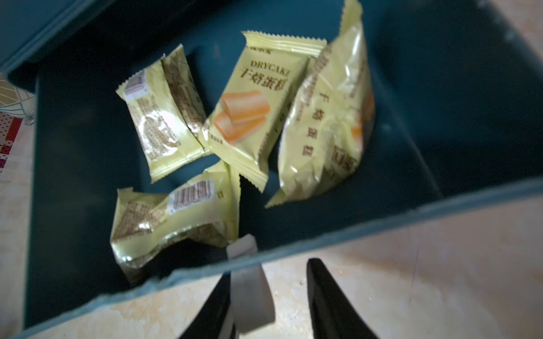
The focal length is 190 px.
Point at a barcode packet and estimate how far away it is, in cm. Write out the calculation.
Location: (196, 213)
Edges: (110, 241), (238, 205)
Span in the image = √((238 - 110)² + (241 - 205)²) = 133 px
Physical span ≈ 6.9 cm
Distance from the camera = focal length × physical span / span in the image = 190 × 6.9 / 133 = 9.9 cm
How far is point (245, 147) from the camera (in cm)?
10.1
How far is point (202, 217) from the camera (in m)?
0.10
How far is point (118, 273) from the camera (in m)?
0.11
